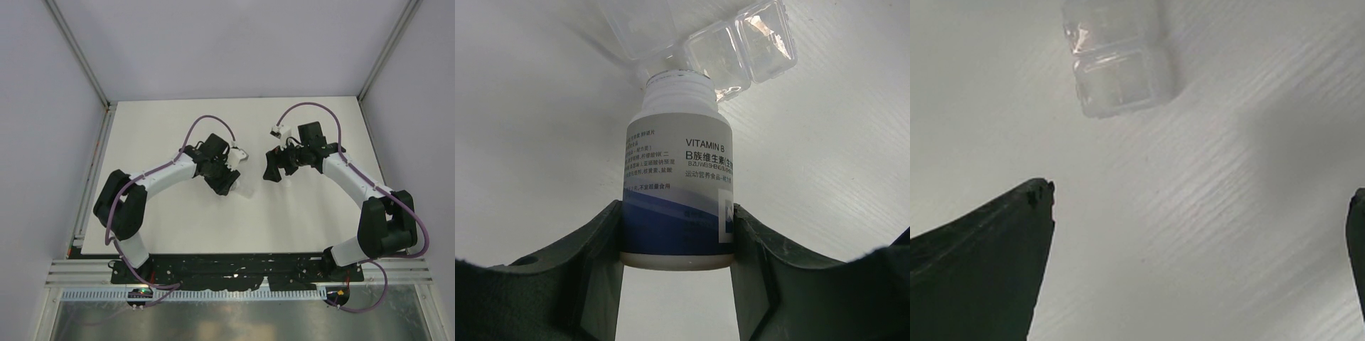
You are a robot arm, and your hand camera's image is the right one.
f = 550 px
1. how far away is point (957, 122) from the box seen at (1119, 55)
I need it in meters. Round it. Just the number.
0.11
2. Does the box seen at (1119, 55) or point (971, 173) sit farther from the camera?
point (971, 173)
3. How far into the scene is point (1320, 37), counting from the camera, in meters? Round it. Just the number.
0.23
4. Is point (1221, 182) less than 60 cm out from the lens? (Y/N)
Y
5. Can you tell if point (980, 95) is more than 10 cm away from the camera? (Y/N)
Y
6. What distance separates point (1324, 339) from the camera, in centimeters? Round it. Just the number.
25
